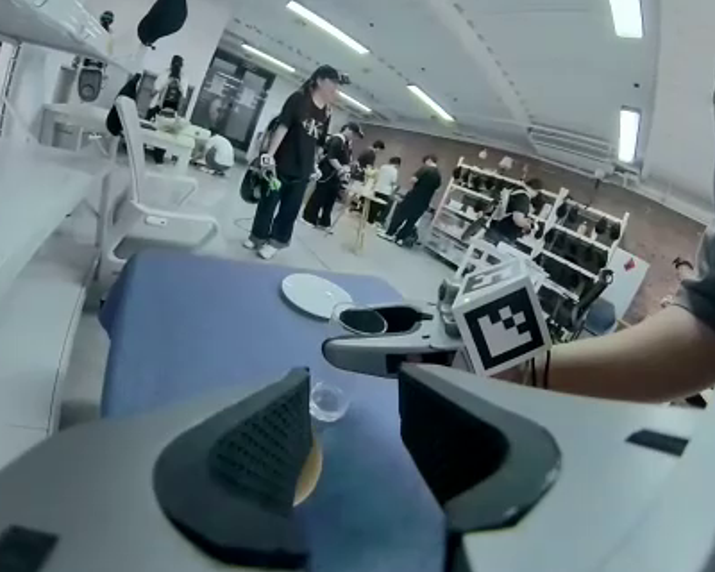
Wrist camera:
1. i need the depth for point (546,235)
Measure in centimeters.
350.5
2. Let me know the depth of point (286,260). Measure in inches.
89.8
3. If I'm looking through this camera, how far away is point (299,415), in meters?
0.106
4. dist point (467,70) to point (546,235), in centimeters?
262.5
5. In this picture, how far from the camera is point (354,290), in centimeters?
65.3
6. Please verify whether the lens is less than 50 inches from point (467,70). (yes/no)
no
